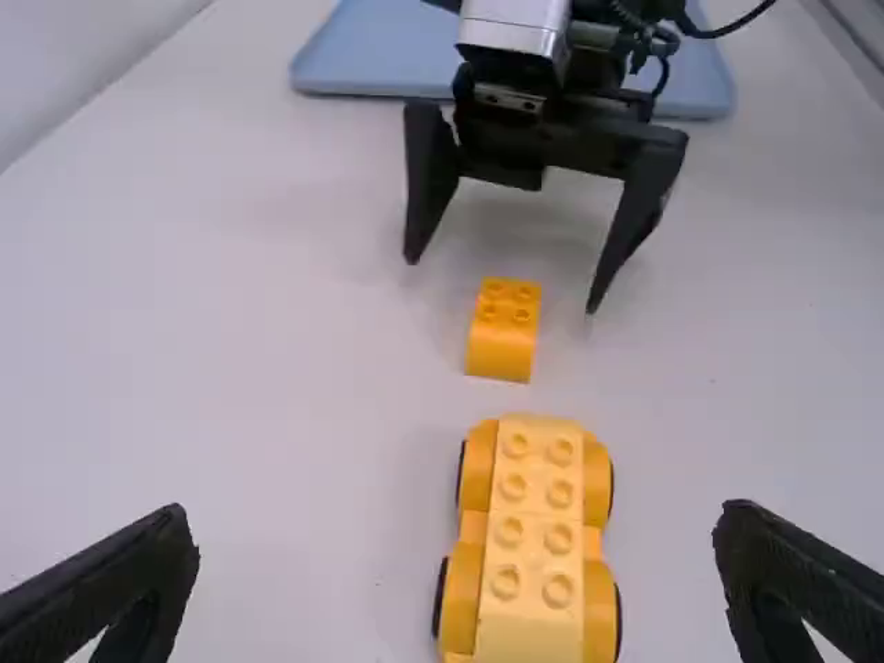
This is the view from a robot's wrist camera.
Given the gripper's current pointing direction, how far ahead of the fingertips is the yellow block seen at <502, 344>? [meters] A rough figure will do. ~0.16 meters
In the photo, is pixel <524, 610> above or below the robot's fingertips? below
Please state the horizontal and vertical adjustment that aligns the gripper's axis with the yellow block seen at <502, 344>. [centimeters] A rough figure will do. 2 centimeters to the right, 4 centimeters down
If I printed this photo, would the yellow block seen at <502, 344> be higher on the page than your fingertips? yes
